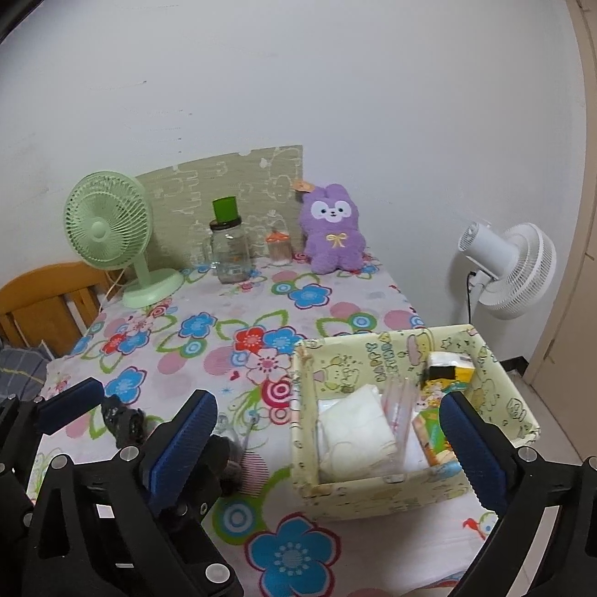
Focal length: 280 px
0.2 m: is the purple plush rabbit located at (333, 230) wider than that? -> No.
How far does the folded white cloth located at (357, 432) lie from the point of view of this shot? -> 0.236 m.
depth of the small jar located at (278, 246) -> 0.640 m.
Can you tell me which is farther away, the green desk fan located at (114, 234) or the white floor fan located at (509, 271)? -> The white floor fan.
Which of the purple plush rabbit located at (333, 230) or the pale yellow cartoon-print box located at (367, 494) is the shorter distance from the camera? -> The pale yellow cartoon-print box.
